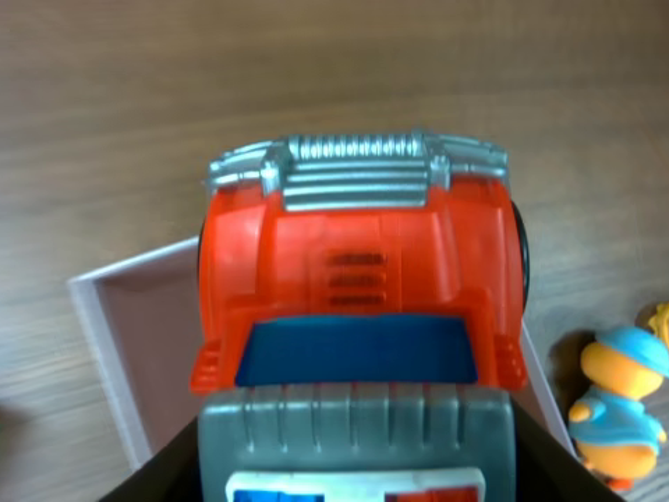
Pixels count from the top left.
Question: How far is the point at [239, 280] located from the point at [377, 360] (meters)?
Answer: about 0.026 meters

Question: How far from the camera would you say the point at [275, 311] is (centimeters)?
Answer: about 7.4 centimeters

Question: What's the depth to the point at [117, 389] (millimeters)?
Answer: about 287 millimeters

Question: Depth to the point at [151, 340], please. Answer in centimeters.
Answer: about 29.5 centimeters

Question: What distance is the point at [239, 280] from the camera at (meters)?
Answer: about 0.076 meters

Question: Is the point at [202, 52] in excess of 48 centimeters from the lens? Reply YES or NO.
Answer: NO

